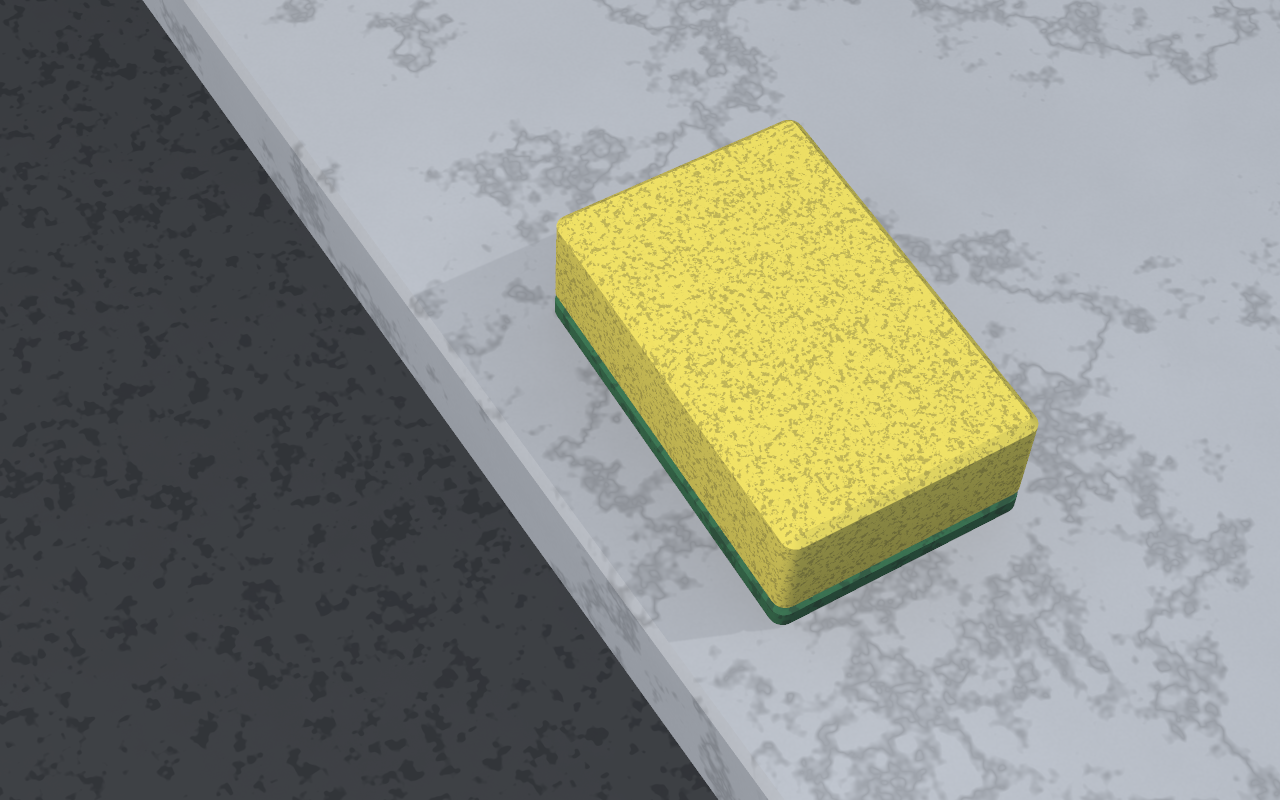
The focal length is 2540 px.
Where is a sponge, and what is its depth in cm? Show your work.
Position in the image: (790, 368)
Edges: (661, 174), (927, 552)
Size in pixels = √((927 - 661)² + (552 - 174)²) = 462 px
Real size ≈ 9.8 cm
Distance from the camera = focal length × real size / size in pixels = 2540 × 9.8 / 462 = 53.9 cm
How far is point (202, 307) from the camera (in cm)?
155.3
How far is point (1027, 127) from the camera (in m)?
0.60
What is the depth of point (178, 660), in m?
1.42
